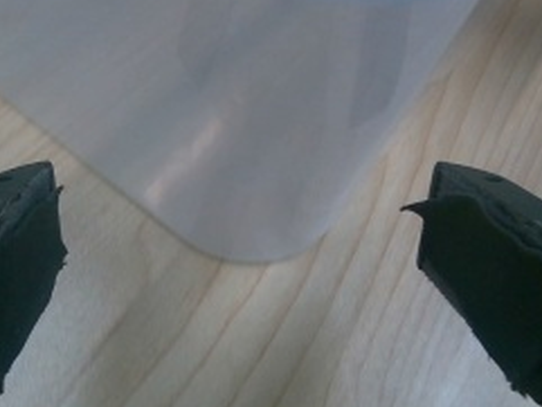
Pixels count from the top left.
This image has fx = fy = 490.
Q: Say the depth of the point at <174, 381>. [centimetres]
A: 11.5 cm.
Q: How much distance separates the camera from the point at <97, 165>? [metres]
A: 0.140 m.
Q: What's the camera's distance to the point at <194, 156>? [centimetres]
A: I'd estimate 14.7 cm.
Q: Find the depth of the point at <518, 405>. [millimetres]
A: About 127 mm.
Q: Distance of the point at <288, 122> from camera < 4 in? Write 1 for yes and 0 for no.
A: 0
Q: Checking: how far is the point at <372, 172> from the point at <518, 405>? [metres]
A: Somewhere around 0.071 m.
